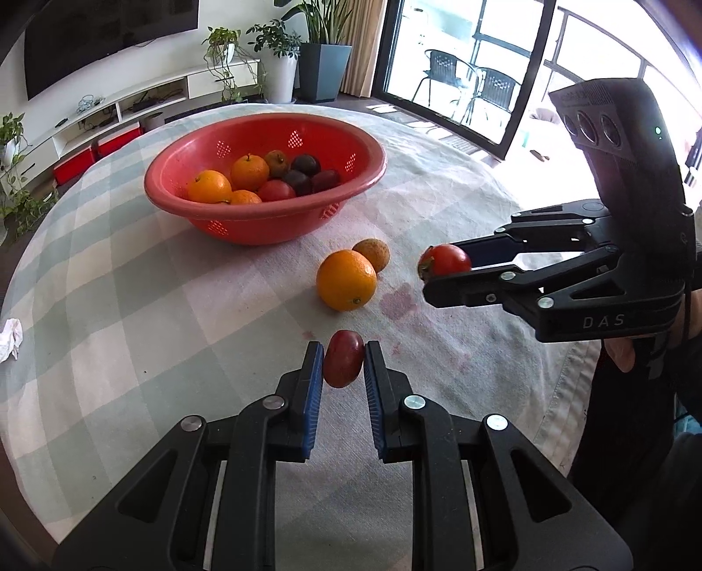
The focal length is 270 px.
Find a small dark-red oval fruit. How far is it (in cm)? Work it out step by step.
Pixel: (343, 359)
Endpoints: (337, 388), (351, 330)
Apparent size = sqrt((351 - 337)^2 + (388 - 330)^2) = 60 px
True size ≈ 2.7 cm
Depth = focal length * true size / apparent size = 270 * 2.7 / 60 = 12.2 cm
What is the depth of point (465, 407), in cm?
13.9
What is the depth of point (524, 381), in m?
0.149
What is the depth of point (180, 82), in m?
1.255
